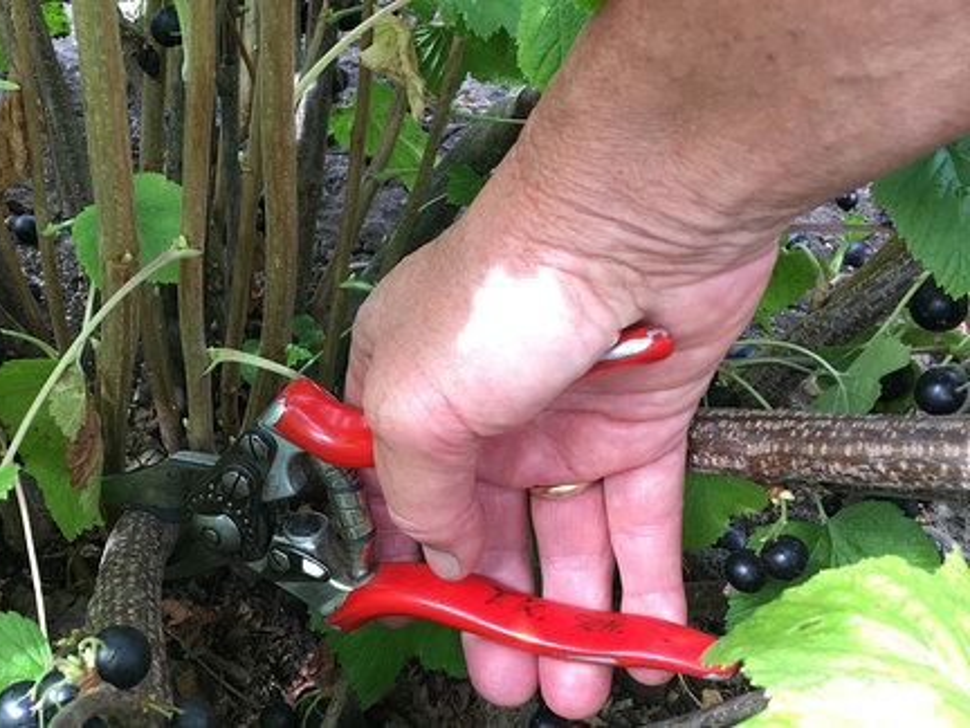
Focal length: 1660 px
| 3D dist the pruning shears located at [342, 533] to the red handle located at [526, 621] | 0.07 m |
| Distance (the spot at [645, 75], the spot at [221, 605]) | 0.33 m |
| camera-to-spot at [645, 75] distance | 0.43 m |
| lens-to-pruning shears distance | 0.55 m |
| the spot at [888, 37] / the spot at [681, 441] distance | 0.16 m |
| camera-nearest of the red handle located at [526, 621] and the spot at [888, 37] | the spot at [888, 37] |
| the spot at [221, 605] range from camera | 0.69 m |
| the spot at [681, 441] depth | 0.52 m |
